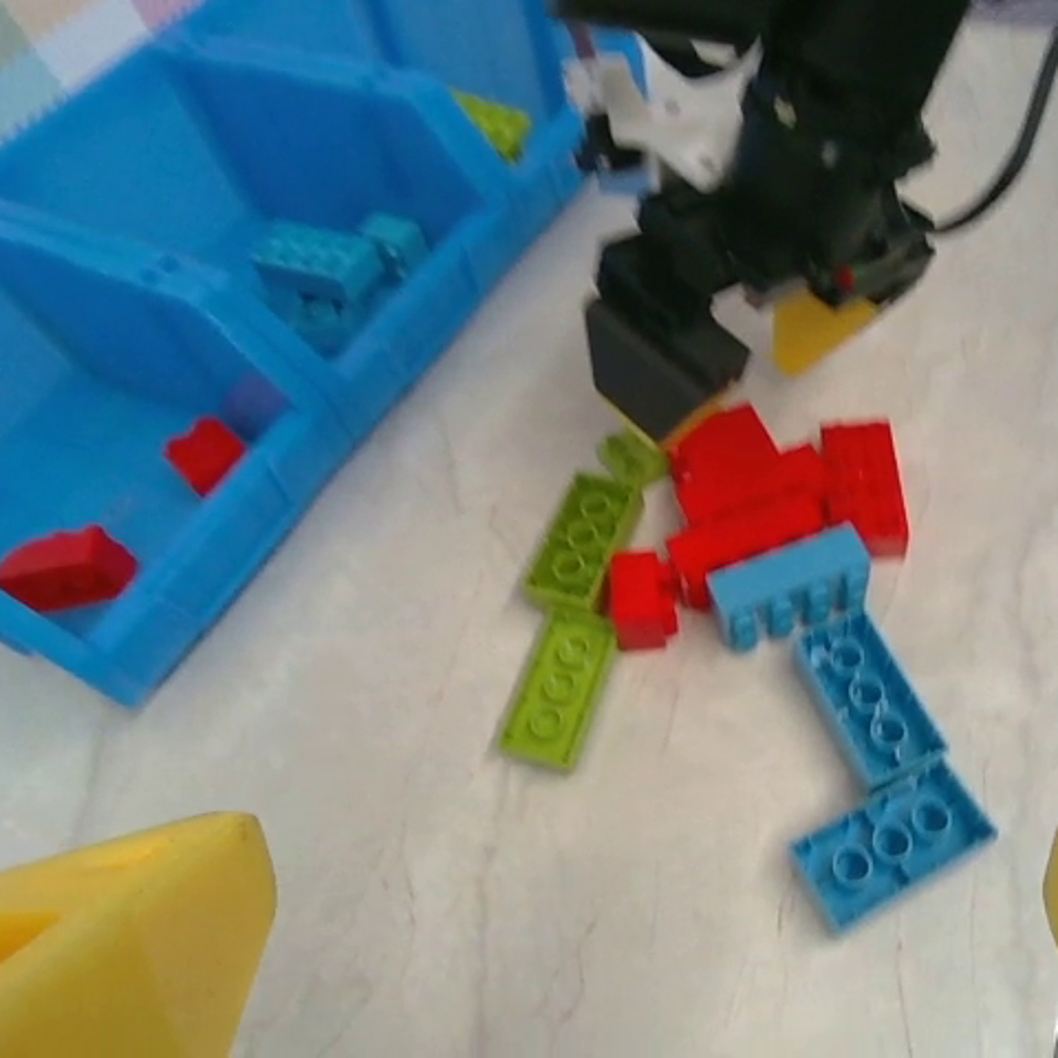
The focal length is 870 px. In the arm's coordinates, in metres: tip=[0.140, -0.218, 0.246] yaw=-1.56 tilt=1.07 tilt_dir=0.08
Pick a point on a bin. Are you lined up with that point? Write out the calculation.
Bin: pixel (91, 287)
Spot straight below the gripper: (743, 1040)
Offset right in the image: about -0.274 m
Offset up in the image: about 0.294 m
Image right, in the arm's axes = (cos(yaw), sin(yaw)) = (cos(-1.56), sin(-1.56)) = (0.011, -1.000)
Image up, in the arm's axes = (-sin(yaw), cos(yaw)) = (1.000, 0.011)
Move = offset right * image right + offset up * image up = -0.274 * (0.011, -1.000) + 0.294 * (1.000, 0.011) = (0.291, 0.277) m
Goal = tip + move = (0.140, -0.218) + (0.291, 0.277) = (0.431, 0.059) m
Length of the move = sqrt(0.291^2 + 0.277^2) = 0.402 m
Lined up (within 0.02 m)? 0.402 >= 0.02, so no
